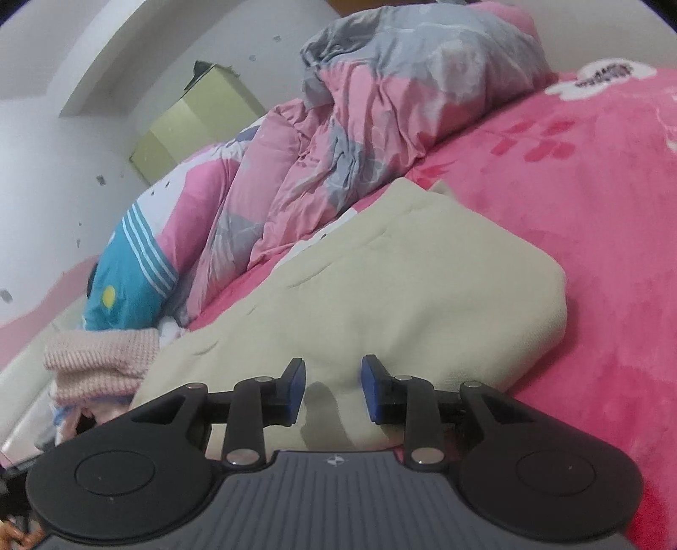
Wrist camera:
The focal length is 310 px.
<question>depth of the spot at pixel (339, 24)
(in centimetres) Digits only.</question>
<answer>59.1</answer>
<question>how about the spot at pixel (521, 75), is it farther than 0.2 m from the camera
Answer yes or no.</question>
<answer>yes</answer>
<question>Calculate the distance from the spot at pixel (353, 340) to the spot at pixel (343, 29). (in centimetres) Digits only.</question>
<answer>80.8</answer>
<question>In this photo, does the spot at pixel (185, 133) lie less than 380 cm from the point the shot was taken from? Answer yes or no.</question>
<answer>yes</answer>
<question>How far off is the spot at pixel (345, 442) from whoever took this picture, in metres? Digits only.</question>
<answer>0.115</answer>
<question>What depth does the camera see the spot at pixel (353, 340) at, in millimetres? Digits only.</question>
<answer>146</answer>
